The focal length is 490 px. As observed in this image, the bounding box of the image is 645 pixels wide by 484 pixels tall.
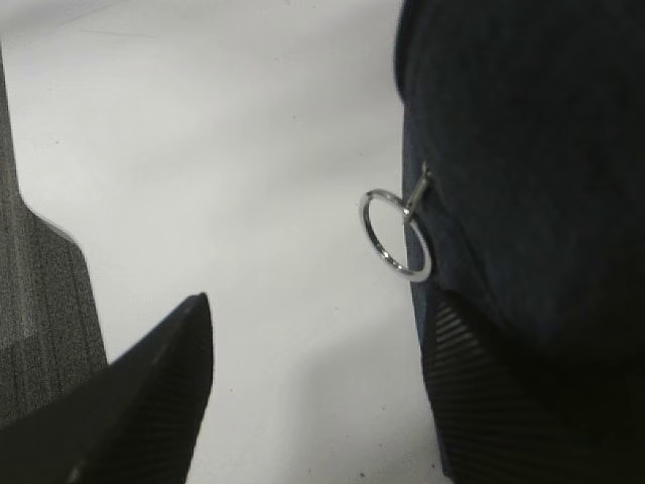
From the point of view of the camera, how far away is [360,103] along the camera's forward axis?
264 mm

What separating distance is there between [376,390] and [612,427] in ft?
0.385

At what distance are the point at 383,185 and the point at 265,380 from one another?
0.335 feet

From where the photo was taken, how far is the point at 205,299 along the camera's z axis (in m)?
0.112

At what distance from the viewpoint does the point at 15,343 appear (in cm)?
110.3

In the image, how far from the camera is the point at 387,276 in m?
0.203

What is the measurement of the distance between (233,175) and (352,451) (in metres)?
0.137

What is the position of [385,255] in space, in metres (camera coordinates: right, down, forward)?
(0.025, 0.013, 0.206)

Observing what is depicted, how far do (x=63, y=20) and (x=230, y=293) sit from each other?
246mm

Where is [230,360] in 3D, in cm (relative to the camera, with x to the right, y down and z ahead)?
(-3.6, 5.3, 19.1)

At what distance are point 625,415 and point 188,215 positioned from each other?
197 millimetres

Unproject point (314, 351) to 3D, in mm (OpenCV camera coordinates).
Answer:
(-4, 49, 189)

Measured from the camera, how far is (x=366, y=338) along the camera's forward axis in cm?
19.0

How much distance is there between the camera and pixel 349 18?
308 millimetres

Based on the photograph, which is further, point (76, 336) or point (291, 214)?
point (76, 336)

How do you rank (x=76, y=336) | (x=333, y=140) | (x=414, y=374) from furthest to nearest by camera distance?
(x=76, y=336), (x=333, y=140), (x=414, y=374)

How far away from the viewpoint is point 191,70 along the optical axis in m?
0.297

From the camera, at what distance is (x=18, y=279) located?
47.22 inches

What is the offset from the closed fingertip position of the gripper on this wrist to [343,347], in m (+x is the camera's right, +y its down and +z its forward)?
(0.008, 0.022, 0.068)

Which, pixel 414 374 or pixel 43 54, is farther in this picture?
pixel 43 54

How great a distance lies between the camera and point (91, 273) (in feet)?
0.719

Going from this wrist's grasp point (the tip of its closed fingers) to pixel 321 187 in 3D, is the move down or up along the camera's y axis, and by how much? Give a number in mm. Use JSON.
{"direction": "up", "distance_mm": 43}

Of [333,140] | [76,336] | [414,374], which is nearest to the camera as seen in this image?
[414,374]

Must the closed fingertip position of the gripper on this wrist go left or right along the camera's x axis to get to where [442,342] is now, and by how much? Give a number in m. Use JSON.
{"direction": "right", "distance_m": 0.026}

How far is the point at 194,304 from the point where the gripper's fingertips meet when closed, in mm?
31

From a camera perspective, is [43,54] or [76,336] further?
[76,336]
